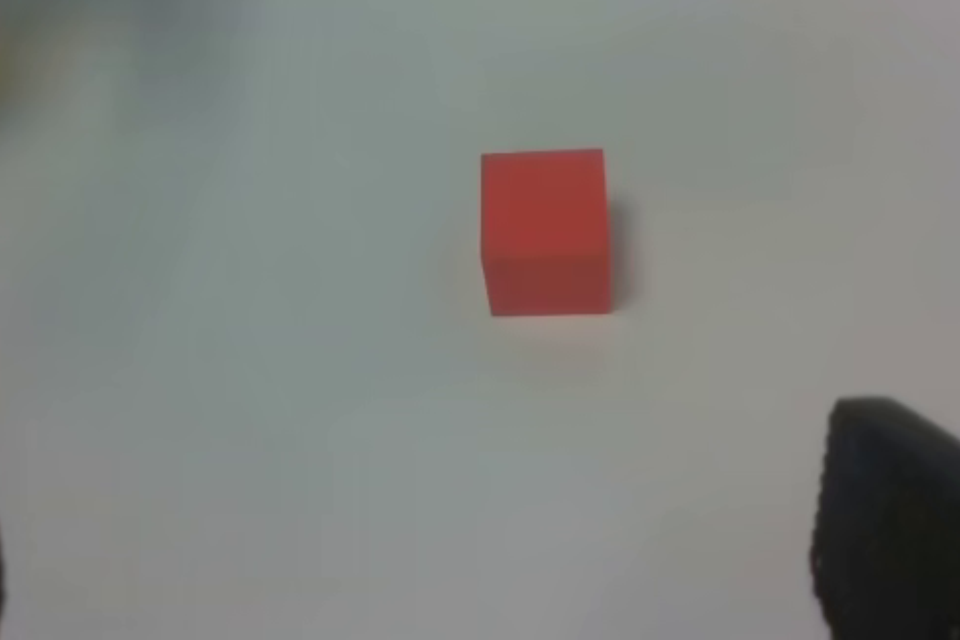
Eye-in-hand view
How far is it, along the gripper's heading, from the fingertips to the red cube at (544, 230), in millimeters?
236 millimeters

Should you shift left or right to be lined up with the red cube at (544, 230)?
right

